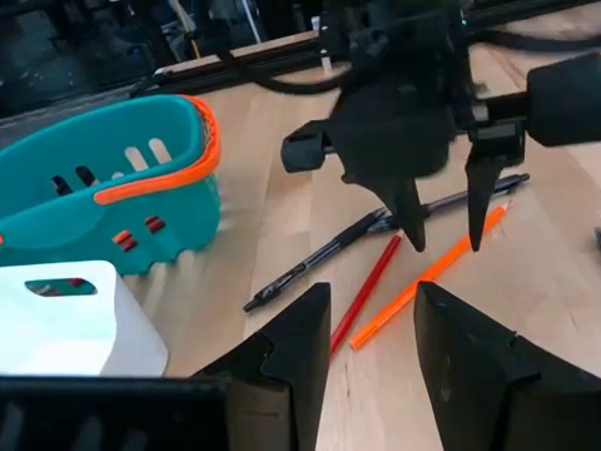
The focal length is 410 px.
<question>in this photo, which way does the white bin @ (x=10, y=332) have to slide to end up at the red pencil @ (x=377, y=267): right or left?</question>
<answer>right</answer>
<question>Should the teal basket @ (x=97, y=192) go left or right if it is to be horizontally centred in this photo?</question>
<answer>right</answer>
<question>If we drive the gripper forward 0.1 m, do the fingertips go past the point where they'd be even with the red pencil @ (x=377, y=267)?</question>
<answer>no</answer>
